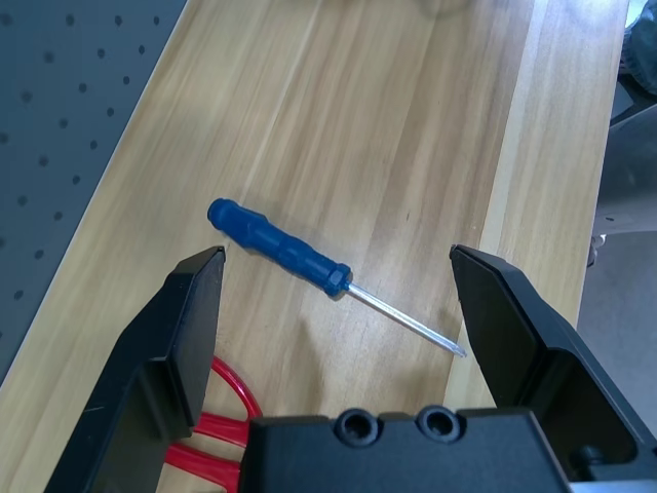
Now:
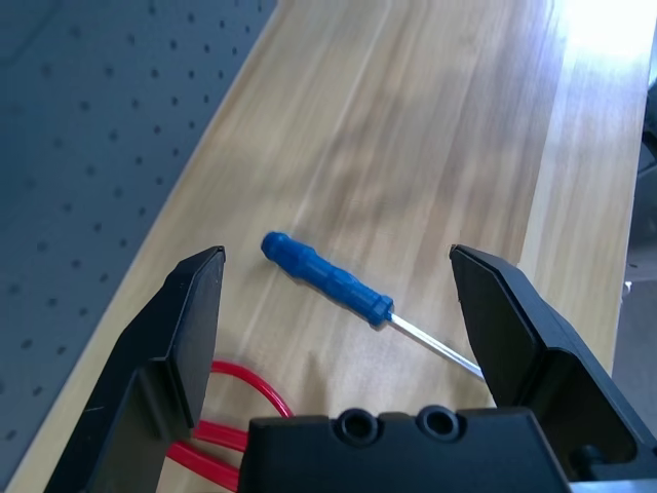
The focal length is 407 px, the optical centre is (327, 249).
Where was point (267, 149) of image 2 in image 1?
[214, 106]
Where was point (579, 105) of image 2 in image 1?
[552, 46]
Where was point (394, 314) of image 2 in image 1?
[352, 283]
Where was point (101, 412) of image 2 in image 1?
on the gripper
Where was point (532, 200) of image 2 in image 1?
[498, 155]
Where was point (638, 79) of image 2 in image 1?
[615, 14]
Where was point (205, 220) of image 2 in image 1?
[149, 188]
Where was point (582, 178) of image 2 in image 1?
[552, 128]
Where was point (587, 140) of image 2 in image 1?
[559, 86]
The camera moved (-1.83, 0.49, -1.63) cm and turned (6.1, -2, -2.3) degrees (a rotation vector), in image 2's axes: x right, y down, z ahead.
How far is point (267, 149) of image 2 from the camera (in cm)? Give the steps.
Match in image 1: (214, 106)
Lens distortion: small
With the camera's turn undone = (214, 106) rotated by (-6.1, 2, 2.3) degrees = (237, 150)
Disparity in x = 237 − 267 = -30 px
Pixels from centre = 237 − 327 = -90 px
Depth = (focal length × move right − pixels from centre × move ahead) / disparity = (407 × (-1.83) − (-90) × (-1.63)) / (-30) = (-744.81 − 146.7) / (-30) = -891.51 / (-30) = 29.7 cm
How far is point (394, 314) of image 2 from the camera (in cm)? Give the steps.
Match in image 1: (352, 283)
Lens distortion: small
With the camera's turn undone = (352, 283) rotated by (-6.1, 2, 2.3) degrees = (364, 329)
Disparity in x = 364 − 394 = -30 px
Pixels from centre = 364 − 327 = 37 px
Depth = (focal length × move right − pixels from centre × move ahead) / disparity = (407 × (-1.83) − 37 × (-1.63)) / (-30) = (-744.81 − (-60.31)) / (-30) = -684.5 / (-30) = 22.8 cm
